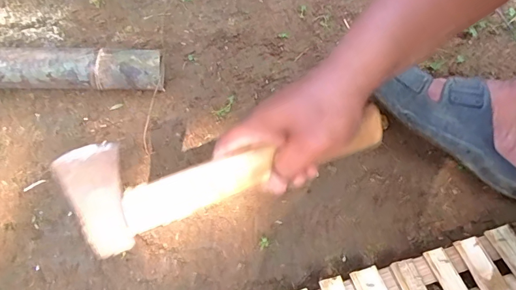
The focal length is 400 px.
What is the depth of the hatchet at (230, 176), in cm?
35.2
